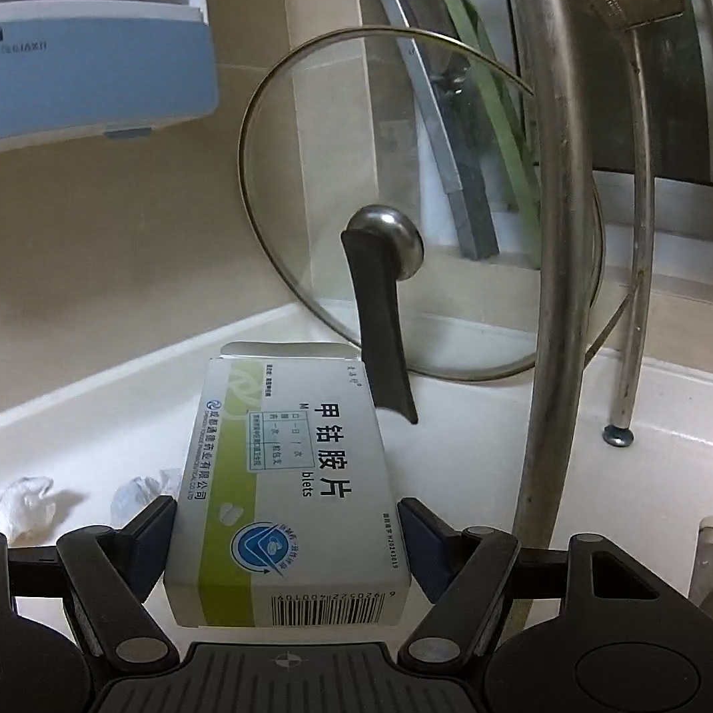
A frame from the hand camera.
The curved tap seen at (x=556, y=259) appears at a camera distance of 12 centimeters.
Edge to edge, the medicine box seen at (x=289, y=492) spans 6 centimeters.
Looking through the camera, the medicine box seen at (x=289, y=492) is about 13 centimeters away.
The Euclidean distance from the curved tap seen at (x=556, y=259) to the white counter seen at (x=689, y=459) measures 31 centimeters.
